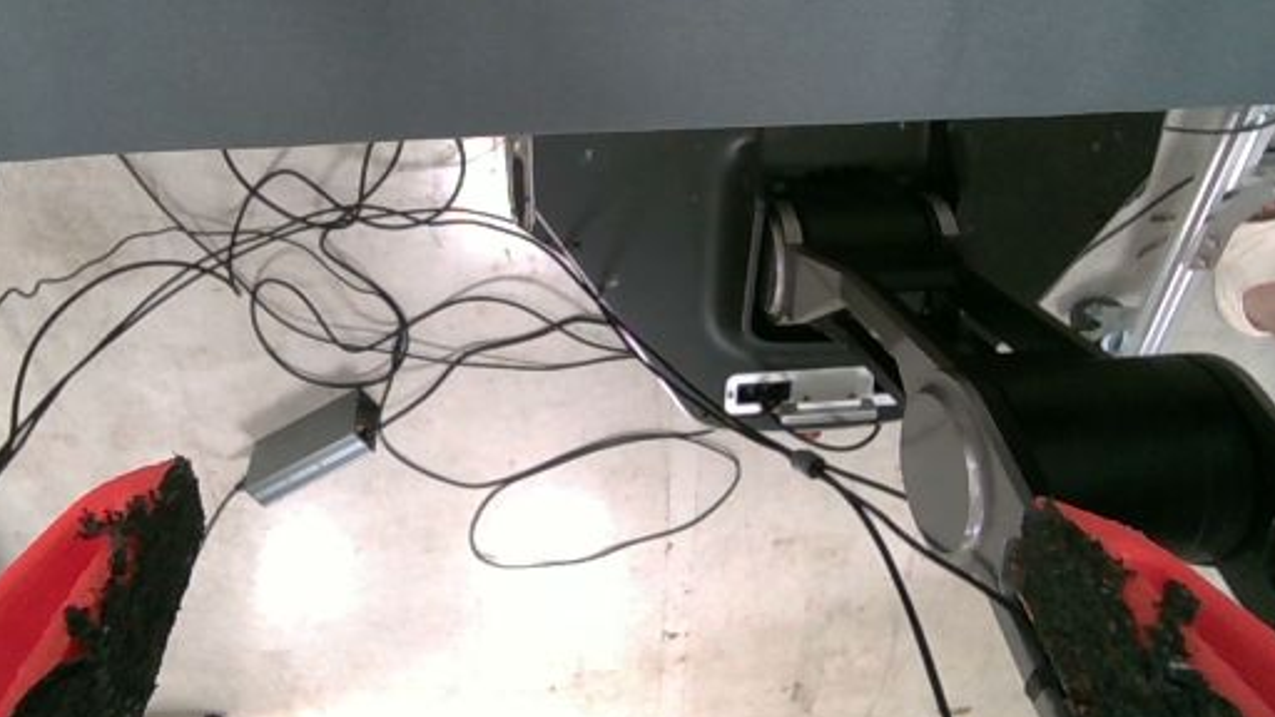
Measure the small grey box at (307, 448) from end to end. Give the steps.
Actual size ≈ 21.4 cm
Endpoints: (246, 480), (376, 413)
Size in the image = √((376 − 246)² + (480 − 413)²) = 146 px
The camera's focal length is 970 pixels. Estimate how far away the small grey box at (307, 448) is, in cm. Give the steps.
Distance = focal length × actual size / size in the image = 970 × 21.4 / 146 = 142.2 cm
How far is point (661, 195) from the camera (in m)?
0.903
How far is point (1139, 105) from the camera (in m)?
0.256
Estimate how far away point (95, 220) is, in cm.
122.7
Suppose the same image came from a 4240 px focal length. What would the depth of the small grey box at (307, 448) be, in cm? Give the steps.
Distance = focal length × actual size / size in the image = 4240 × 21.4 / 146 = 621.5 cm
